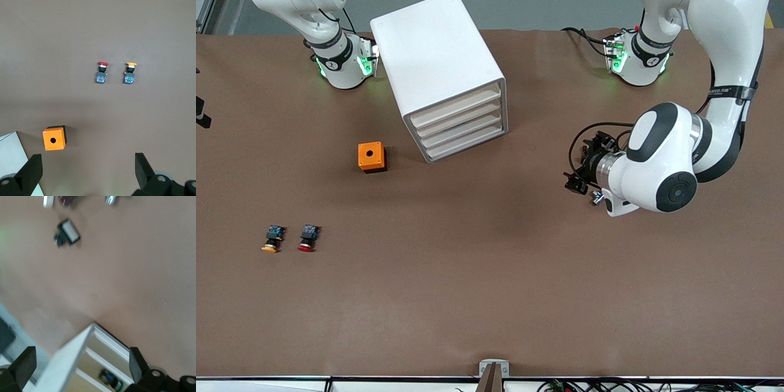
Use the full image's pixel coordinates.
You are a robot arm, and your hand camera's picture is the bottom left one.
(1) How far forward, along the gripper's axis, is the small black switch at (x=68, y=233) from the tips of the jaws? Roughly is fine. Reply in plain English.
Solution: Moving straight along its axis, the tool tip reaches the level of the small black switch at (x=68, y=233) after 188 mm.
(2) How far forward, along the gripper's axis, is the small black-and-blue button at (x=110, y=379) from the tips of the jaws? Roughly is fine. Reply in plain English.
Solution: Moving straight along its axis, the tool tip reaches the level of the small black-and-blue button at (x=110, y=379) after 304 mm.
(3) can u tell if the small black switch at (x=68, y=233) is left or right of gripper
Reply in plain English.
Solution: The small black switch at (x=68, y=233) is positioned to the gripper's left.
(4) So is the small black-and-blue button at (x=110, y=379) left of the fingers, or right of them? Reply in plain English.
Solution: In this image, the small black-and-blue button at (x=110, y=379) sits on the gripper's right.
